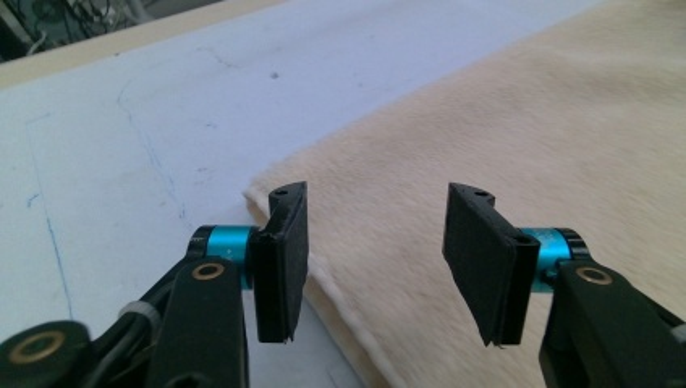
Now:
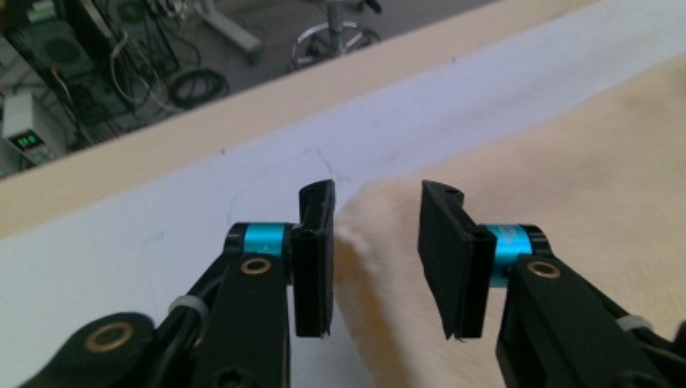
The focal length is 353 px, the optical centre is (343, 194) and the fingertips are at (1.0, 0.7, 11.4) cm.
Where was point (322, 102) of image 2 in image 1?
[218, 19]
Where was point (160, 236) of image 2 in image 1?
[47, 116]
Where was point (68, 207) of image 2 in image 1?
out of view
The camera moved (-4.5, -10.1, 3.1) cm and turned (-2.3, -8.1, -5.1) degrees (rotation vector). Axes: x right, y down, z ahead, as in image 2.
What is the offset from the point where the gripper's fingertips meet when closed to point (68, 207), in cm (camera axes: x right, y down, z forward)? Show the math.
Match in image 1: out of view, so can't triangulate
Depth by eye ~ 23.2 cm
Right of the camera ~ -18.3 cm
Down from the camera ~ 0.9 cm
From the fingertips = (right, down, depth) - fingertips = (-18.3, 0.9, 23.2) - (1.0, 0.7, 11.4) = (-19.3, 0.2, 11.8) cm
Between the fingers? no
